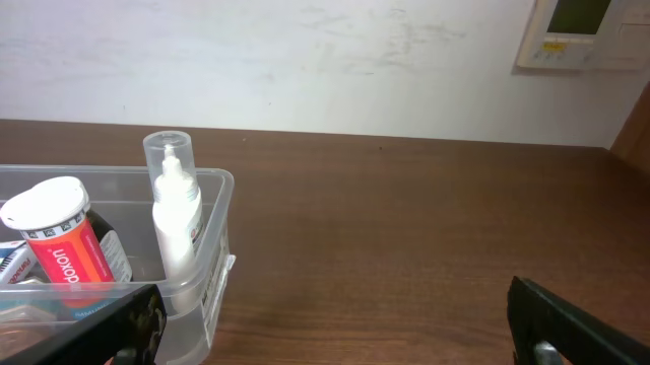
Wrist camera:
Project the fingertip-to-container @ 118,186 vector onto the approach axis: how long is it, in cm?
18.1 centimeters
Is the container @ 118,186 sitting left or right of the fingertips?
Left
